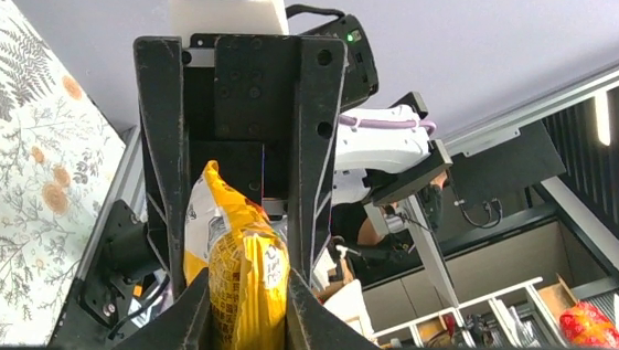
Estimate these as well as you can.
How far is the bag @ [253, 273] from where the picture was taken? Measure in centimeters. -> 10.5 centimetres
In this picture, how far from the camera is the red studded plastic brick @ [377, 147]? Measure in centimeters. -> This image doesn't seem to have a red studded plastic brick in it.
